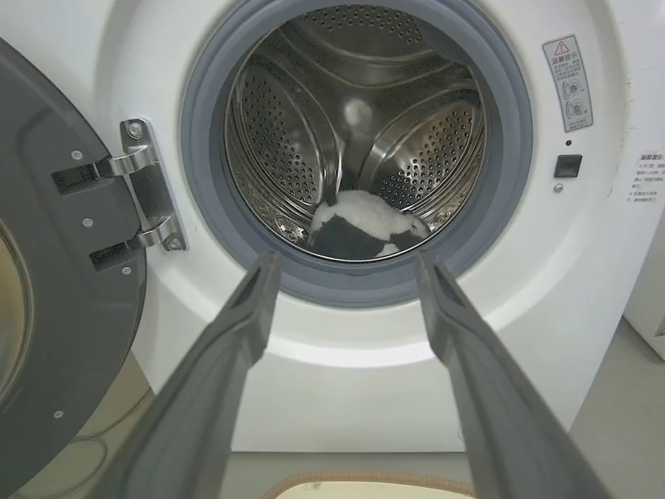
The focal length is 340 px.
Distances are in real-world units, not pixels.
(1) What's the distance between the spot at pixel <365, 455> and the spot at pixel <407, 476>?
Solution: 18.3 cm.
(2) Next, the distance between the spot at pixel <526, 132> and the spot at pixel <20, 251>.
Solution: 44.1 cm.
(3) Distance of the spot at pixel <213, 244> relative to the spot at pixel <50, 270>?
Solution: 14.4 cm.
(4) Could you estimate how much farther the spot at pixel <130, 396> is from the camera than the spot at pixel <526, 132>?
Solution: 44.6 cm.
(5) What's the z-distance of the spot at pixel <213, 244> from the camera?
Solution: 39.4 cm.
